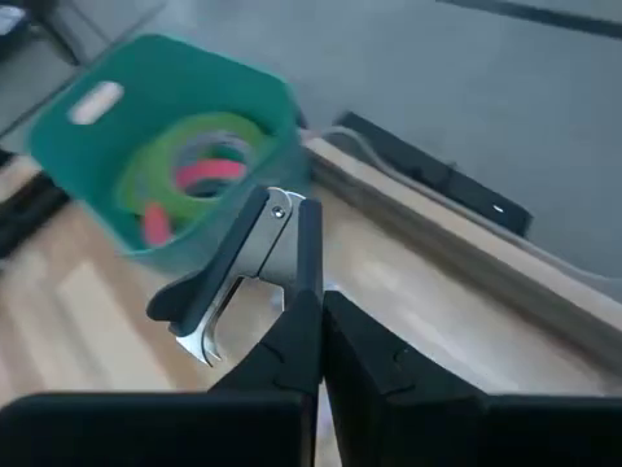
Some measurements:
**Question:** Need the farther of the staple remover at column 241, row 271 and the spot at pixel column 481, row 26 from the camera.
(A) the staple remover at column 241, row 271 (B) the spot at pixel column 481, row 26
**Answer:** B

**Question:** Need the farther of the spot at pixel column 3, row 23 and the spot at pixel column 542, row 287 from the camera.
(A) the spot at pixel column 3, row 23 (B) the spot at pixel column 542, row 287
**Answer:** A

**Question:** Need the farther of the spot at pixel column 95, row 113 and the spot at pixel column 468, row 51 from the camera.
(A) the spot at pixel column 95, row 113 (B) the spot at pixel column 468, row 51
**Answer:** B

**Question:** Distance from camera to the spot at pixel column 270, row 27: does it exceed 500cm?
(A) No (B) Yes
**Answer:** A

**Question:** How far into the scene is the spot at pixel column 95, row 34, counting from the camera?
(A) 244cm (B) 343cm
**Answer:** A

**Question:** what is distance between the spot at pixel column 95, row 113 and the staple remover at column 241, row 271
(A) 41cm (B) 29cm
**Answer:** A

**Question:** How much is the distance from the spot at pixel column 95, row 34 to the spot at pixel column 468, row 51?
(A) 211cm (B) 355cm
**Answer:** A

